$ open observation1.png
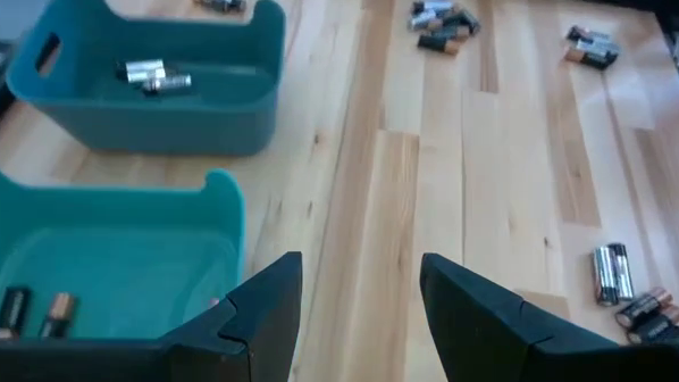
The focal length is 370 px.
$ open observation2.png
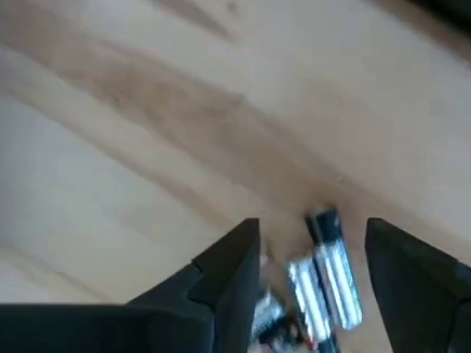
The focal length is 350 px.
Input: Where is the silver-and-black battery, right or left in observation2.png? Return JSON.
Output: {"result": "right"}
